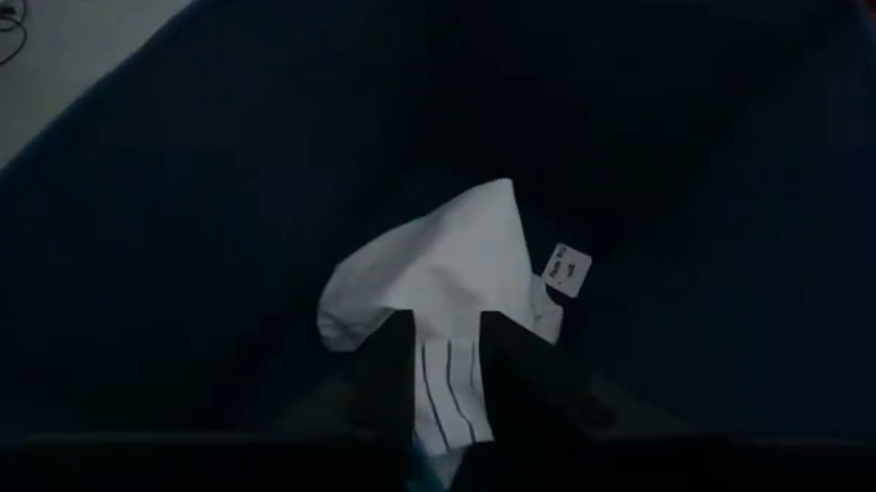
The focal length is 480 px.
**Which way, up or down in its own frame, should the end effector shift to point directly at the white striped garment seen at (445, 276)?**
Down

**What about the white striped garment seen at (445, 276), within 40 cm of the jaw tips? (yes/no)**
Yes

